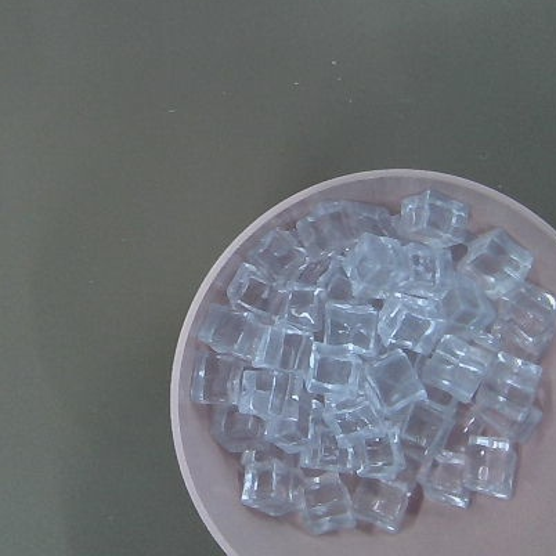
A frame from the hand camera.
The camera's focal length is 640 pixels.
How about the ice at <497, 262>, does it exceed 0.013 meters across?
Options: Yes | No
Yes
